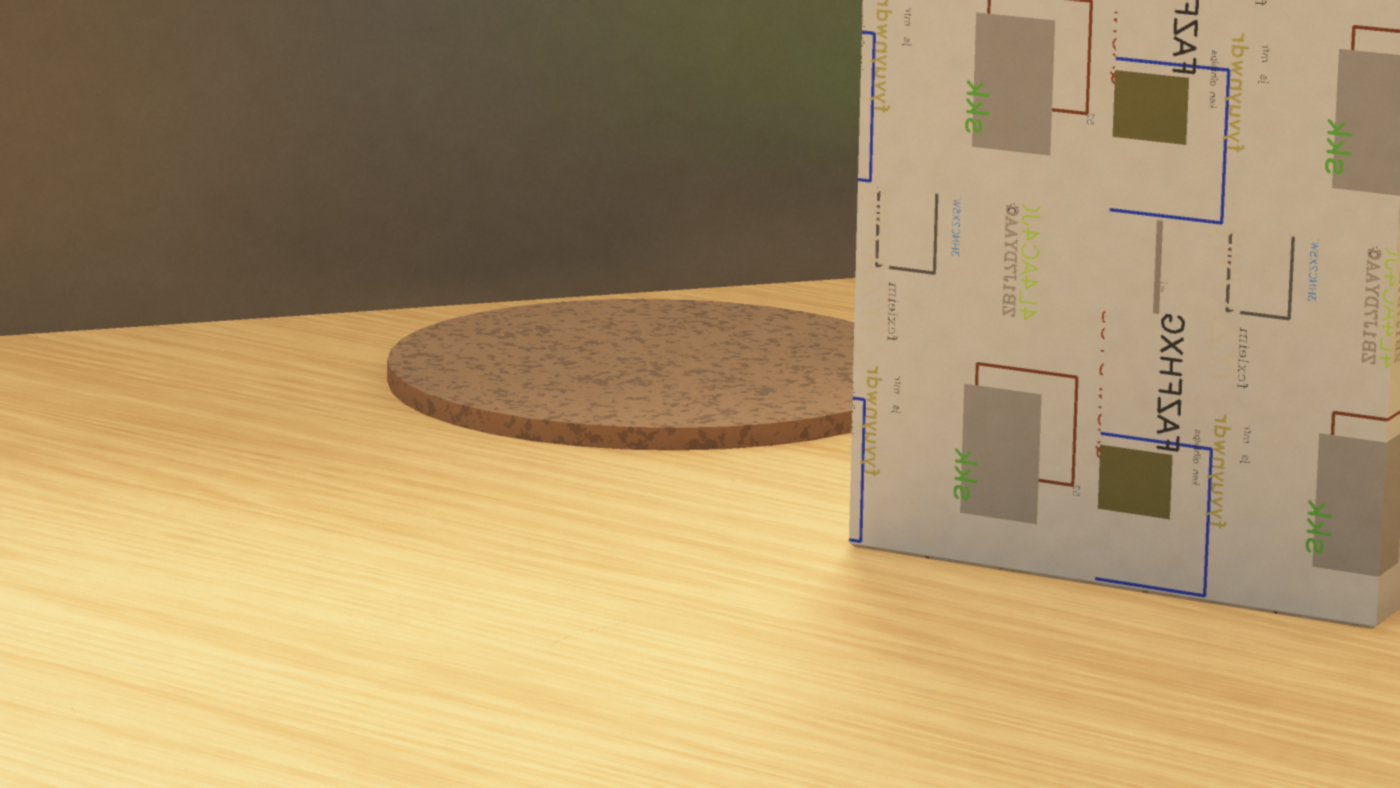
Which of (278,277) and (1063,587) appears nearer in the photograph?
(1063,587)

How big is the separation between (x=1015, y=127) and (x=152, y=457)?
6.54 inches

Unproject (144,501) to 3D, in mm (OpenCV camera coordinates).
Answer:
(-90, 17, 748)

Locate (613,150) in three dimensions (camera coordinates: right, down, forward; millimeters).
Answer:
(-17, -47, 890)

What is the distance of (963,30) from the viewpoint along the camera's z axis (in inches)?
27.57

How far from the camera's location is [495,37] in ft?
2.875

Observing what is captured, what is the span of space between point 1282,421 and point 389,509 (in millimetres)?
149

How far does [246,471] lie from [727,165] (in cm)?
16.6

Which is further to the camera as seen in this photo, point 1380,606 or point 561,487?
point 561,487

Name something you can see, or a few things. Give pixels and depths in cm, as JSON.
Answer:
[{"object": "coaster", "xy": [634, 374], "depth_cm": 81.9}]

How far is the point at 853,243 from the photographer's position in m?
0.913

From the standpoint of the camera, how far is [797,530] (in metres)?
0.738

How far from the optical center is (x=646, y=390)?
80.8 cm

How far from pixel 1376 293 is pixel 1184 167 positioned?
0.113 ft

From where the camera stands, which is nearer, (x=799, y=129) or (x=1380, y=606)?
(x=1380, y=606)

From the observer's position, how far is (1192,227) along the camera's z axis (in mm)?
690

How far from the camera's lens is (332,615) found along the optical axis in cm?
68.9

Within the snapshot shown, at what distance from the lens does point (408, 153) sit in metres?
0.876
